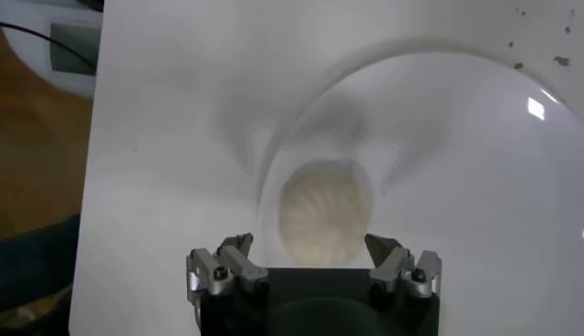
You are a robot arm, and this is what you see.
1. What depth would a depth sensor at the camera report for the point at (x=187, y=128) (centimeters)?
That's 29.1 cm.
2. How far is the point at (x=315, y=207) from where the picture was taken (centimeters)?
Estimated at 28.7 cm.
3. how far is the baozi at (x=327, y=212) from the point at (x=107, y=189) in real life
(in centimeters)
It's about 21.7 cm.
